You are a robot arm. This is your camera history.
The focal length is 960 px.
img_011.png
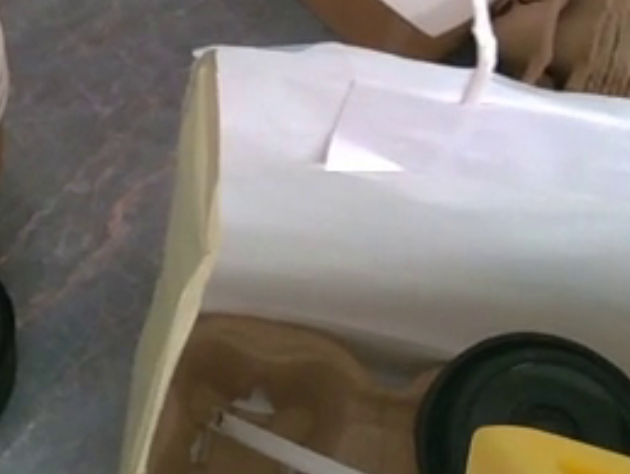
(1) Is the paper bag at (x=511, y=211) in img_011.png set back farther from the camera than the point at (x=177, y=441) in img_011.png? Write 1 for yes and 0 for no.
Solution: 0
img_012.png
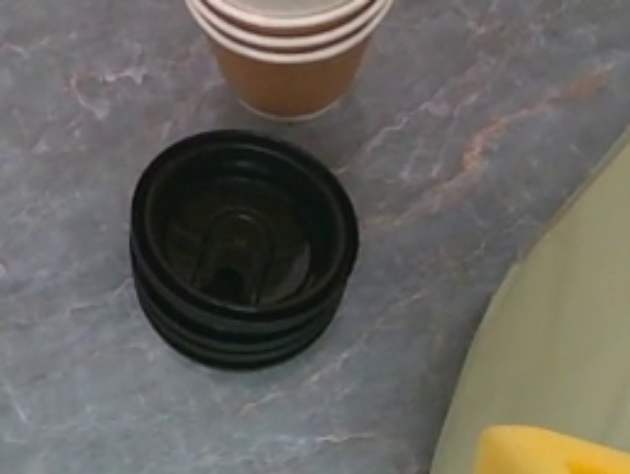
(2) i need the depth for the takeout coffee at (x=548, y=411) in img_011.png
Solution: Roughly 0.364 meters from the viewpoint.
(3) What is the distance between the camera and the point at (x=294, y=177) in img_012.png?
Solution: Close to 0.400 meters.
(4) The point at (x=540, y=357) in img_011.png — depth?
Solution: Close to 0.371 meters.
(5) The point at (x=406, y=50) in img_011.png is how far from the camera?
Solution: Maybe 0.523 meters.
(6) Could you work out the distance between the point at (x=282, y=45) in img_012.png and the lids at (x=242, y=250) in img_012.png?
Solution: It's about 0.086 meters.
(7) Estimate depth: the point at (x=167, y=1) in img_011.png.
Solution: Approximately 0.548 meters.
